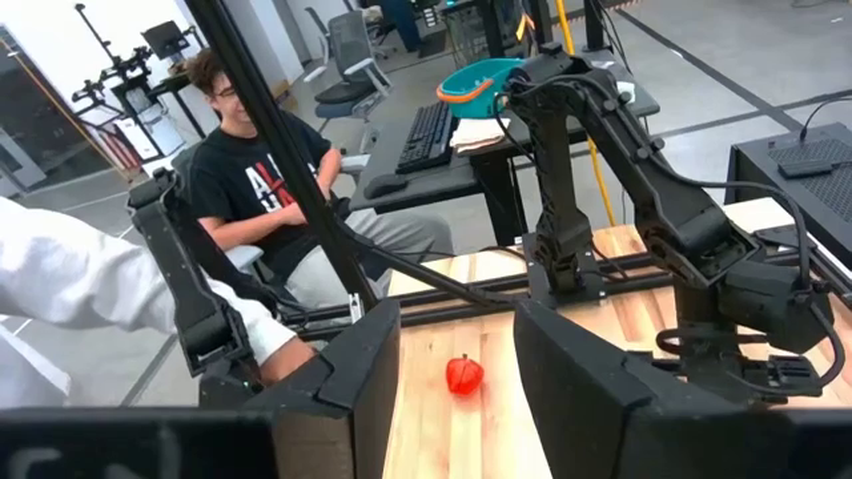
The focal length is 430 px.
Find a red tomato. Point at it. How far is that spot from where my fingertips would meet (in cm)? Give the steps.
Where the fingertips would meet: pixel (463, 314), depth ≈ 10.9 cm
Red tomato: pixel (466, 373), depth ≈ 66.1 cm
Forward = object depth - fingertip depth = 66.1 - 10.9 = 55.2 cm
Right of the fingertips ≈ 5.9 cm
Down from the fingertips ≈ 18.4 cm
Total distance = √(forward² + right² + down²) = √(55.2² + 5.9² + 18.4²) = 58.5 cm
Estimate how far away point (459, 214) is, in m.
2.110
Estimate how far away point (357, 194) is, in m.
1.241
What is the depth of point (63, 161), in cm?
413.5
